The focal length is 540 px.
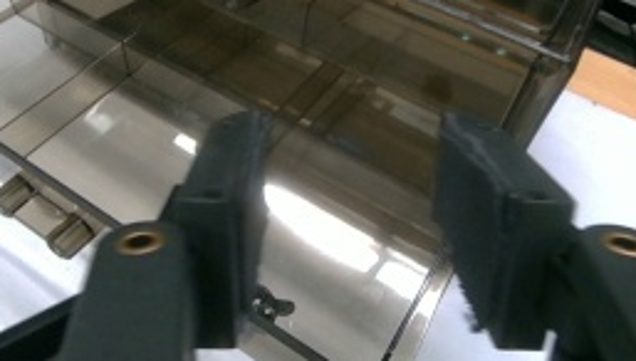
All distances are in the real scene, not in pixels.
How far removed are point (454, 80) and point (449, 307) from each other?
9.2 cm

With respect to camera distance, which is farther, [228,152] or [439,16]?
[439,16]

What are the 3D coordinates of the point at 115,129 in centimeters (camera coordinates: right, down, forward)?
(-9.4, -2.4, 24.6)

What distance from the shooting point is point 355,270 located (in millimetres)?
214

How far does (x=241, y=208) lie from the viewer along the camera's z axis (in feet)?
0.251

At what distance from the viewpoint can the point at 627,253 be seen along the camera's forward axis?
7.0 cm

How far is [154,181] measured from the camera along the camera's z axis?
230mm

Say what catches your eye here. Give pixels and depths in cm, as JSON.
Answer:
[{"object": "pulled-out drawer", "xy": [129, 142], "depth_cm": 24.3}]

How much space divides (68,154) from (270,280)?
10.8cm

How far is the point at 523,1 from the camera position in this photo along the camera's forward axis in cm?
25.0

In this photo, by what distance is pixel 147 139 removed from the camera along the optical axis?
0.802ft

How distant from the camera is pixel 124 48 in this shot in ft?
0.681

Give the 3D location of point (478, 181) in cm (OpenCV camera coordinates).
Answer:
(2.5, 0.0, 8.6)

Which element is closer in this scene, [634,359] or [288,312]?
[634,359]

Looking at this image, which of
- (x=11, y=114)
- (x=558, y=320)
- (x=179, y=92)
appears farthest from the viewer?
(x=11, y=114)

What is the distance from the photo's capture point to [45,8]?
0.752 ft

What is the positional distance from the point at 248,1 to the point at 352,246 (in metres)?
0.104

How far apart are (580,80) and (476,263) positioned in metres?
0.322
